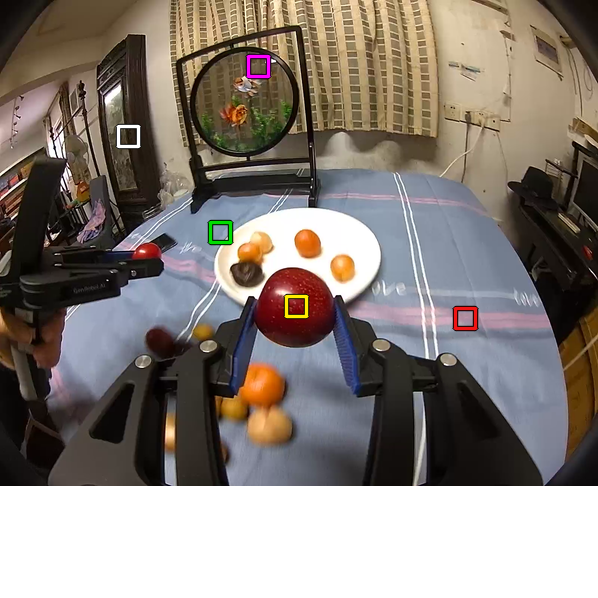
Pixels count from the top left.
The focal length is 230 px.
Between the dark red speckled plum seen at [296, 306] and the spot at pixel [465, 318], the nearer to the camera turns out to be the dark red speckled plum seen at [296, 306].
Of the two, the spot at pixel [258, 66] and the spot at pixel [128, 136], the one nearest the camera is the spot at pixel [258, 66].
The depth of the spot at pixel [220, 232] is 0.47 metres.
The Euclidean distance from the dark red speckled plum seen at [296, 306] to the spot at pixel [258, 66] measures 0.56 metres.
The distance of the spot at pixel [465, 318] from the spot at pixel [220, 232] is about 0.47 metres.
